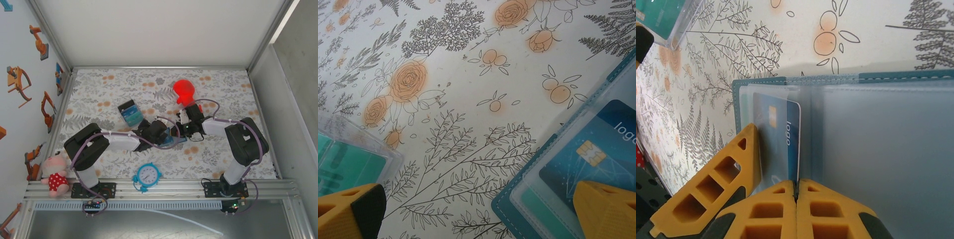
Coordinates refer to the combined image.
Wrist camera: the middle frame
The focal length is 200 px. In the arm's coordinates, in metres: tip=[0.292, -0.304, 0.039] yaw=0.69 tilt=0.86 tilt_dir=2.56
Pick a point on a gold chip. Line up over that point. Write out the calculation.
Gold chip: pixel (591, 153)
Going straight down, the gripper lands at: (495, 192)
Error right in the picture ≈ 0.054 m
Error up in the picture ≈ 0.017 m
Picture right, in the arm's axes = (cos(yaw), sin(yaw)) = (cos(0.69), sin(0.69)) = (0.771, 0.637)
Picture up, in the arm's axes = (-sin(yaw), cos(yaw)) = (-0.637, 0.771)
Move = error right × picture right + error up × picture up = 0.054 × (0.771, 0.637) + 0.017 × (-0.637, 0.771) = (0.031, 0.048) m
New position = tip + move = (0.292, -0.304) + (0.031, 0.048) = (0.323, -0.256) m
Length of the move = √(0.031² + 0.048²) = 0.057 m
Lined up before moving (within 0.02 m)? 0.057 ≥ 0.02, so no
